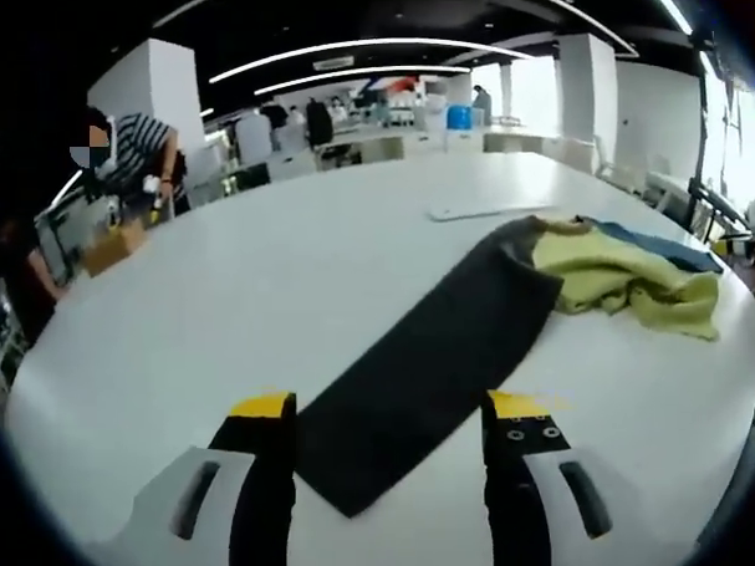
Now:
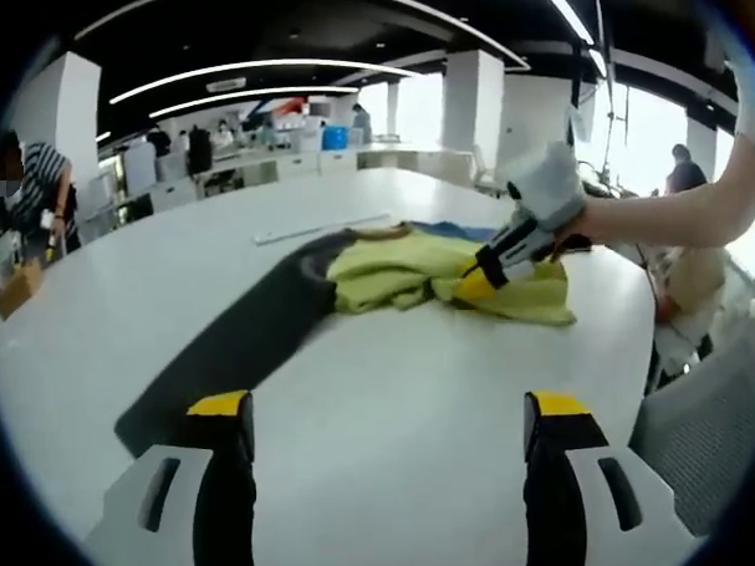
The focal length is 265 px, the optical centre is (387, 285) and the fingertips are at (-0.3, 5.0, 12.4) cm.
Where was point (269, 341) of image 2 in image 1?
[497, 337]
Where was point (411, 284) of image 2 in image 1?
[617, 286]
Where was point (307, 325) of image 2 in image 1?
[541, 322]
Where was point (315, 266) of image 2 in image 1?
[518, 255]
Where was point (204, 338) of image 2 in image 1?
[415, 321]
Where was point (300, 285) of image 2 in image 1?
[520, 276]
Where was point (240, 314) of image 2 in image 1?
[449, 300]
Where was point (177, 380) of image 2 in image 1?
[385, 365]
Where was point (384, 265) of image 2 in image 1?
[602, 262]
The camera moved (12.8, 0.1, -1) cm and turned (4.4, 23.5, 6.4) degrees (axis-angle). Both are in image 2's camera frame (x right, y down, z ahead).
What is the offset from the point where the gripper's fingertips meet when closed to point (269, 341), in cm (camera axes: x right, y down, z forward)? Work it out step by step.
Same point in image 1: (497, 337)
Lens distortion: too large to triangulate
Estimated depth ≈ 24.4 cm
Right of the camera ≈ -11.9 cm
Down from the camera ≈ 5.6 cm
From the fingertips = (right, down, depth) - fingertips = (-11.9, 5.6, 24.4) - (-0.3, 5.0, 12.4) = (-11.6, 0.6, 12.0) cm
Between the fingers? no
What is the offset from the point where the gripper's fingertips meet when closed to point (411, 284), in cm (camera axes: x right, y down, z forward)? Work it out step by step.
Same point in image 1: (617, 286)
Lens distortion: too large to triangulate
Estimated depth ≈ 31.4 cm
Right of the camera = (x - centre x) * depth / focal length = (411 - 387) * 31.4 / 265 = 2.8 cm
Down from the camera = (y - centre y) * depth / focal length = (284 - 285) * 31.4 / 265 = -0.1 cm
From the fingertips = (right, down, depth) - fingertips = (2.8, -0.1, 31.4) - (-0.3, 5.0, 12.4) = (3.1, -5.1, 19.0) cm
Between the fingers? no
